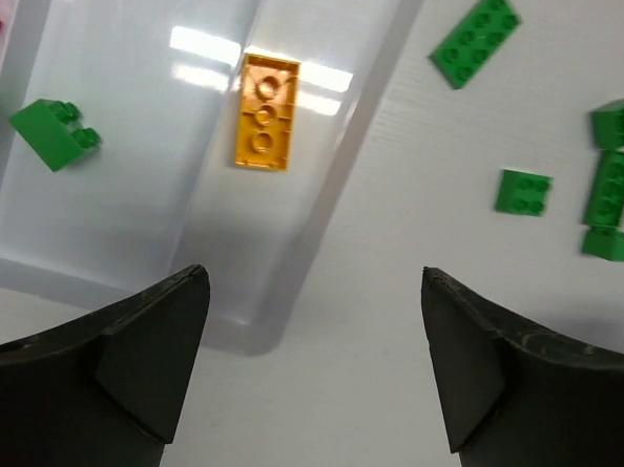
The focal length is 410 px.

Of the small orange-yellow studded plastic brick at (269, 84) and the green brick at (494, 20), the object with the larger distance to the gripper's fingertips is the green brick.
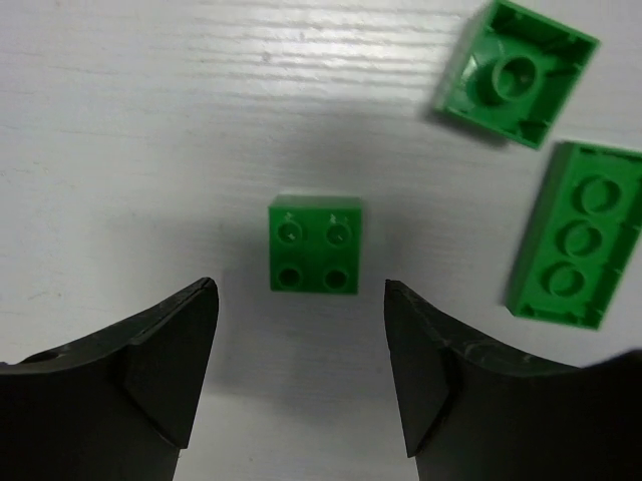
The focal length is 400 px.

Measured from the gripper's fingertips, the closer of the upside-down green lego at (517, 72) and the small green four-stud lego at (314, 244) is the small green four-stud lego.
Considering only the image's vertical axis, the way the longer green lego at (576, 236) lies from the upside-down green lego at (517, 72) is down.
